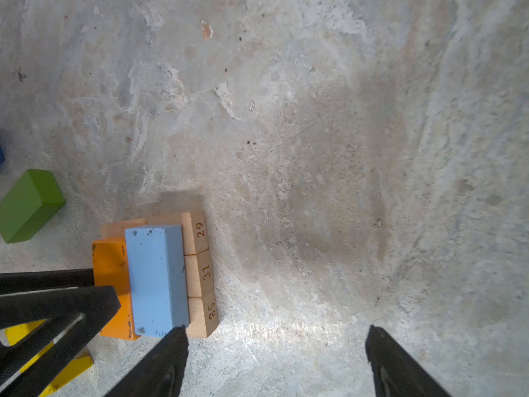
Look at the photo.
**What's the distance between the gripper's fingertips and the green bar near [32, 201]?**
Something like 8.3 inches.

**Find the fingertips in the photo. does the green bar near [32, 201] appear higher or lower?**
In the photo, the green bar near [32, 201] appears higher than the fingertips.

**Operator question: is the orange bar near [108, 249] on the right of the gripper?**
no

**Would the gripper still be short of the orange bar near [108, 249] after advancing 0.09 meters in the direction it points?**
no

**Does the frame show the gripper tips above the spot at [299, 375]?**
Yes.

